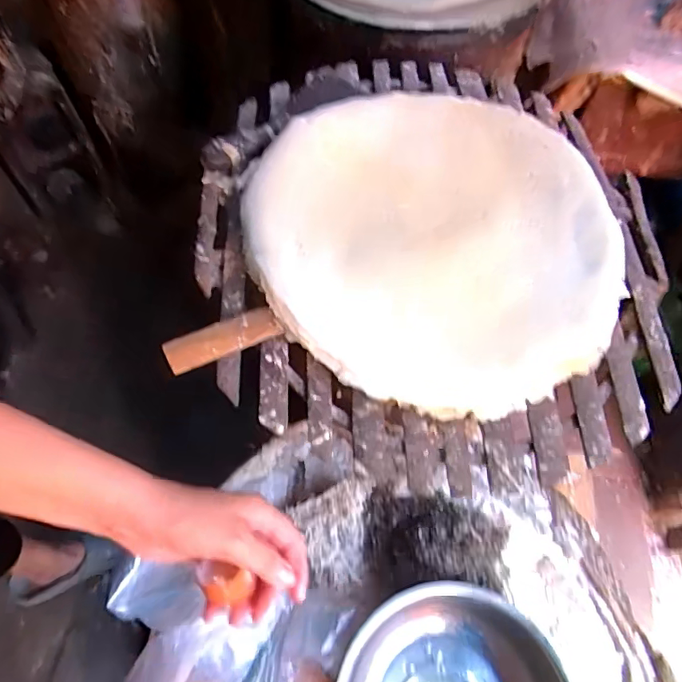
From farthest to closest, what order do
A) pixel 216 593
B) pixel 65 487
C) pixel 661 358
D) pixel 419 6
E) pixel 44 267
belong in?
pixel 44 267
pixel 419 6
pixel 661 358
pixel 216 593
pixel 65 487

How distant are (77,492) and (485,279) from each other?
0.371m

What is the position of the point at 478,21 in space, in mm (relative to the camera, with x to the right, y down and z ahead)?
(173, -401, 637)

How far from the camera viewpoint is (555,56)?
938mm

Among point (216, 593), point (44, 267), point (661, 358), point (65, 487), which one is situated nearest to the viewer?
point (65, 487)

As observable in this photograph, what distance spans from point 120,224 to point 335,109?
1.206 metres

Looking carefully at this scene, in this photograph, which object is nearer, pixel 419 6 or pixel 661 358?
pixel 661 358

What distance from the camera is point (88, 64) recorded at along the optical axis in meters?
1.247

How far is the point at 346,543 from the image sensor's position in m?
0.501

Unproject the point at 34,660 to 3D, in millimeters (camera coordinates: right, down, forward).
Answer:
(-596, 621, 987)

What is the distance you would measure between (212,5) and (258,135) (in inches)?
30.37

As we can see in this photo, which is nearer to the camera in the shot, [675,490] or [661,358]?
[661,358]

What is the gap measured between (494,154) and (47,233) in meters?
1.368

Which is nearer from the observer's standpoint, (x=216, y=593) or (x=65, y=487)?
(x=65, y=487)

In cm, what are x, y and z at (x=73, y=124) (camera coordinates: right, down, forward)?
(-72.6, -58.9, 137.7)

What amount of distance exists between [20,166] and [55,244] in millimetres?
221

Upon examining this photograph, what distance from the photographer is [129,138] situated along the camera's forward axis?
1.395m

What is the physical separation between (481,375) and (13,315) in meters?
1.224

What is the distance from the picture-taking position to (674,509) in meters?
1.146

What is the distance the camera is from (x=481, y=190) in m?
0.508

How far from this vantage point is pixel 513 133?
0.532 m

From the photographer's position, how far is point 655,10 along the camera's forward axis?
3.165ft

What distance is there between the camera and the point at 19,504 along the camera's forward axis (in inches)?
13.09
